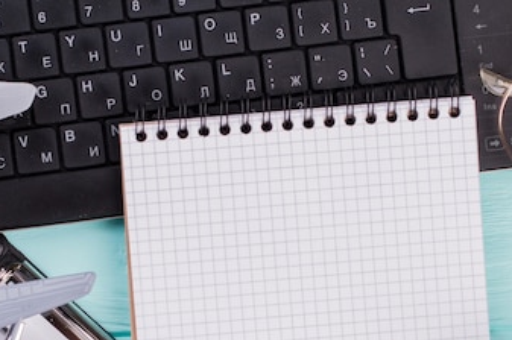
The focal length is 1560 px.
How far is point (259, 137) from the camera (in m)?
0.61
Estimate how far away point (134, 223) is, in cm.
61.4
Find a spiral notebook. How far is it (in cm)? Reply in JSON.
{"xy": [306, 240], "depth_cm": 61.8}
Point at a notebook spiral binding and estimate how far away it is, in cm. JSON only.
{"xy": [303, 111], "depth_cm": 61.2}
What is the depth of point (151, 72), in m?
0.61
